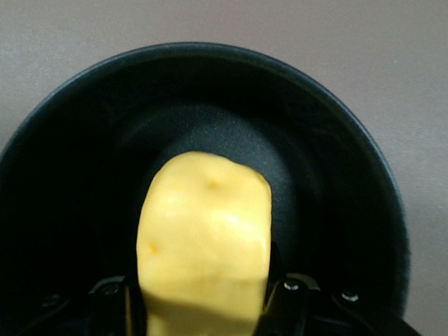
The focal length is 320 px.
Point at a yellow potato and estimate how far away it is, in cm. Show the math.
Pixel: (205, 242)
Edge pixels: (136, 244), (270, 244)
Apparent span = 270 - 136 = 134 px
Actual span: about 5.0 cm
Depth = focal length * actual span / apparent span = 320 * 5.0 / 134 = 11.9 cm
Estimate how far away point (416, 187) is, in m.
0.210
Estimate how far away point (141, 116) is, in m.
0.205
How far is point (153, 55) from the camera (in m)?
0.124
